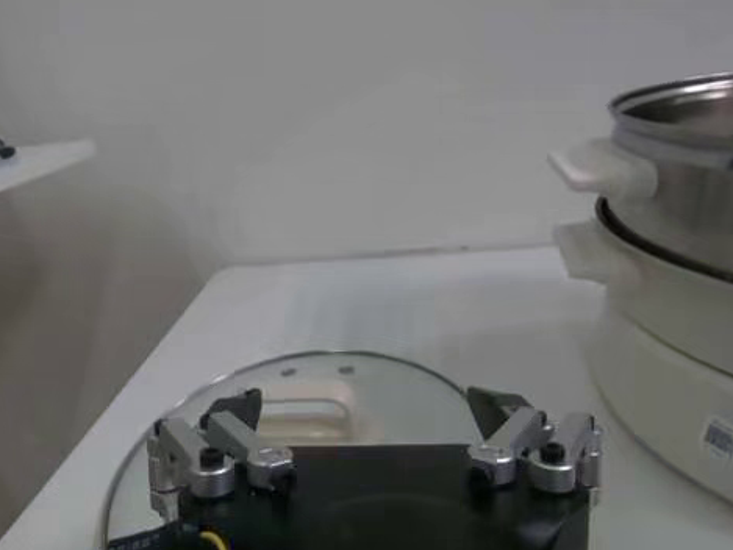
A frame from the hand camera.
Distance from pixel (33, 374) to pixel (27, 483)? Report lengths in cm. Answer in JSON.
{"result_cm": 29.6}
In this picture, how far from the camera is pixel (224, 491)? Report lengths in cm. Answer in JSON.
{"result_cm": 14.8}
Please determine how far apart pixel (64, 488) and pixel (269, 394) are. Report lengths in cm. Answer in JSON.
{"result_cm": 18.4}
